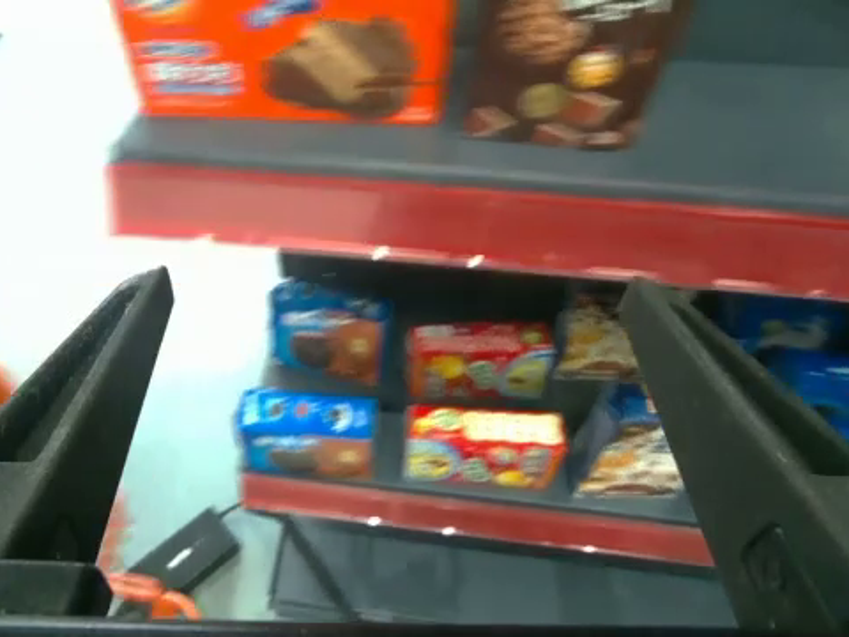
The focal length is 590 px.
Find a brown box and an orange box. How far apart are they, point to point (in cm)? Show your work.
Brown box: pixel (572, 53), depth ≈ 18.3 cm
Orange box: pixel (328, 61), depth ≈ 20.2 cm
Offset in the image plane ≈ 7.8 cm
Depth offset = 20.2 - 18.3 = 1.9 cm
Straight-line distance = sqrt(offset in the image plane^2 + depth offset^2) = sqrt(7.8^2 + 1.9^2) = 8.0 cm
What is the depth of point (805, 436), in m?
0.086
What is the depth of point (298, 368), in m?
0.498
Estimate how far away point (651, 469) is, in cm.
39.9
